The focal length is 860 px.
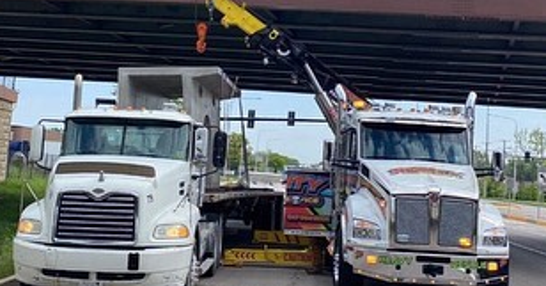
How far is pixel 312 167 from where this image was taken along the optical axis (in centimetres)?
1796

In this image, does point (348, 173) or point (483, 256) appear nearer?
point (483, 256)

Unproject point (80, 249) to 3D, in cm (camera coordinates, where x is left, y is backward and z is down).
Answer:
(240, -1095, 133)

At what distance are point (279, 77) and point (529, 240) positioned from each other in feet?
38.7

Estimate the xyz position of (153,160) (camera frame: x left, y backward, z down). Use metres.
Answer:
(1.69, -12.32, 0.25)

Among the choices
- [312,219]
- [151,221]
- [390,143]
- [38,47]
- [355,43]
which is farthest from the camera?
[38,47]

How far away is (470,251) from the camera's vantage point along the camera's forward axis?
40.0 ft

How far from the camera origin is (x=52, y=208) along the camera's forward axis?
443 inches

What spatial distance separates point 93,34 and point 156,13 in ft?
15.0

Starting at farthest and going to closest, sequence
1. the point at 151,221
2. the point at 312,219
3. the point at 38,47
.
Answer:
1. the point at 38,47
2. the point at 312,219
3. the point at 151,221

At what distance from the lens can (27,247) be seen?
36.5 ft

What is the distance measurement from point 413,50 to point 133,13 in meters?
7.95

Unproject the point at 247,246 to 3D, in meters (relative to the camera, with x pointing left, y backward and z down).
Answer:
(0.54, -18.55, 2.18)

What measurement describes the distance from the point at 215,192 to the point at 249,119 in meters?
7.29

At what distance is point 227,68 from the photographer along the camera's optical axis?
1174 inches

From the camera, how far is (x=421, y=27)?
2066 cm

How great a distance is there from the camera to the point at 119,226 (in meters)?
11.1

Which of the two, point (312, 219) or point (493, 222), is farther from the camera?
point (312, 219)

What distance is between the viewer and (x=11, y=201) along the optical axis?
1302 inches

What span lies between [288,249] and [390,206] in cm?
568

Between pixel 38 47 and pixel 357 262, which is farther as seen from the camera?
pixel 38 47

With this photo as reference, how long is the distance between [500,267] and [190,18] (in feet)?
38.2

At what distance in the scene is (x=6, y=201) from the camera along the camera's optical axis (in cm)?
3276
